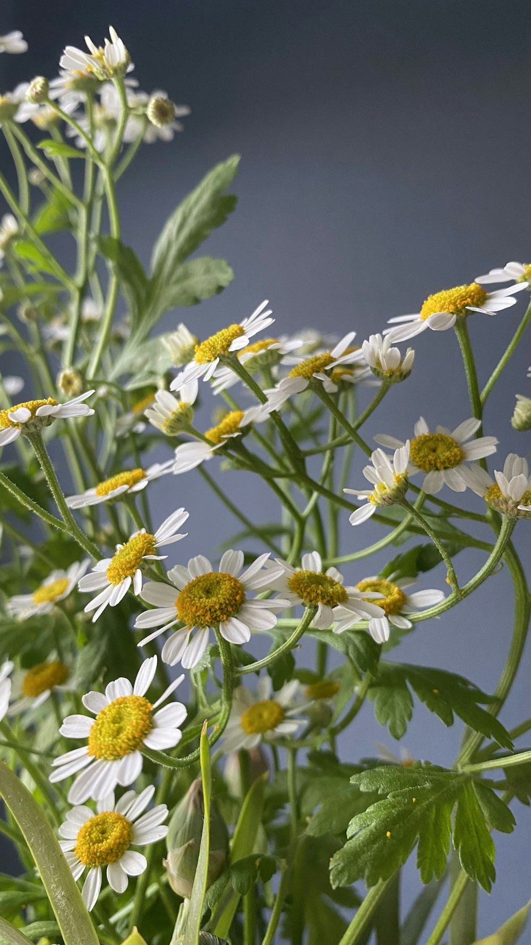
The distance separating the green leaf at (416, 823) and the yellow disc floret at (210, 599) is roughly 4.1 cm.
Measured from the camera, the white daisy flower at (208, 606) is 15.8 cm away.
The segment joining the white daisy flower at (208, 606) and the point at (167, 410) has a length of 4.2 cm.
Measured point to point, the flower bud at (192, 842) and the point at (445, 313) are 8.5 cm apart.
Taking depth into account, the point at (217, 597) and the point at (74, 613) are 6.8 cm apart.
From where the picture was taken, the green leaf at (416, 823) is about 15.9 cm away.
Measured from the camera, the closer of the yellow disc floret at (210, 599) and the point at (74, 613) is the yellow disc floret at (210, 599).
